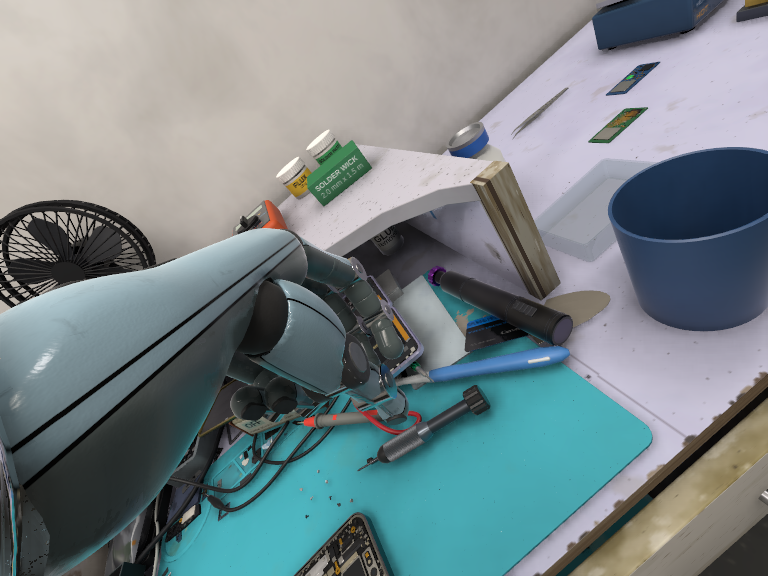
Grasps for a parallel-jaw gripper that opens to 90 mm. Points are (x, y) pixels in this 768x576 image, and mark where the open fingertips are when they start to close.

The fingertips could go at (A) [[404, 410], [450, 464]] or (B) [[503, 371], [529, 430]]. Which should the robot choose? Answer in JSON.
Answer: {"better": "A", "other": "misses"}

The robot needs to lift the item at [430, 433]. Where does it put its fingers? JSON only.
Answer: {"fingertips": [[417, 418], [430, 458]]}

